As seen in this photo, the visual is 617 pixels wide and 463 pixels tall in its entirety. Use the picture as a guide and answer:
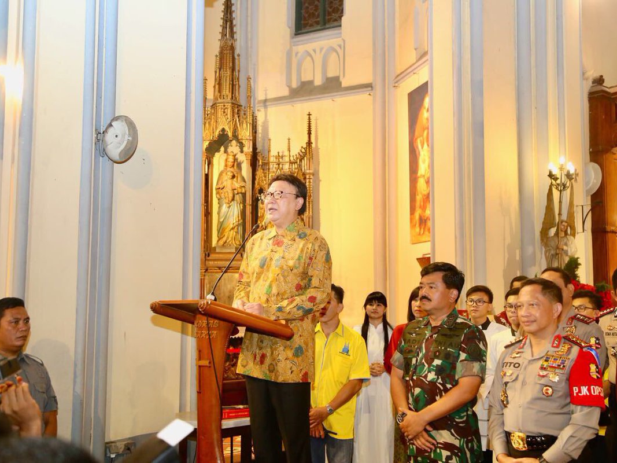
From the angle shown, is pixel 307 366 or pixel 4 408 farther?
pixel 307 366

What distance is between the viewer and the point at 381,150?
12.2 m

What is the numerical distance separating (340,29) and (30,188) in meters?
9.60

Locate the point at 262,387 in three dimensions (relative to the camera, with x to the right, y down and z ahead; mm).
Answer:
(-198, 676, 3176)

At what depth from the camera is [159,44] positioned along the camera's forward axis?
193 inches

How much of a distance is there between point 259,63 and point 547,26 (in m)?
6.06

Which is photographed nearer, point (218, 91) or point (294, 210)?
point (294, 210)

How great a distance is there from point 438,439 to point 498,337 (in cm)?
197

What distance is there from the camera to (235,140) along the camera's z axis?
38.0 ft

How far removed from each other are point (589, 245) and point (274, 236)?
7.08 m

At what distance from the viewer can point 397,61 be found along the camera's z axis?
12.1 meters

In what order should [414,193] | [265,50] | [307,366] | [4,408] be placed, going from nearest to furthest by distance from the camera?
[4,408]
[307,366]
[414,193]
[265,50]

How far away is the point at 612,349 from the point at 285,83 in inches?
371

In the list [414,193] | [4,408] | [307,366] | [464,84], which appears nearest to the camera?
[4,408]

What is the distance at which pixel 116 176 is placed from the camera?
4633 mm

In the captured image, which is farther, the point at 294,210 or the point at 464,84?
the point at 464,84

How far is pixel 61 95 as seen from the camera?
4.37 meters

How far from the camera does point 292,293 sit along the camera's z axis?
3.18 m

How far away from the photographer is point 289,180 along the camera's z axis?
11.0ft

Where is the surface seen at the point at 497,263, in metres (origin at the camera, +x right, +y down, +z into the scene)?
(2.14, 0.36, 8.30)

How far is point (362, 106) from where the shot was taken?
41.0 ft

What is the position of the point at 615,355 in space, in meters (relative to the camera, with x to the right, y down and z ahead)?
(1.95, 0.78, 4.67)

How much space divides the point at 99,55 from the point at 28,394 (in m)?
3.49
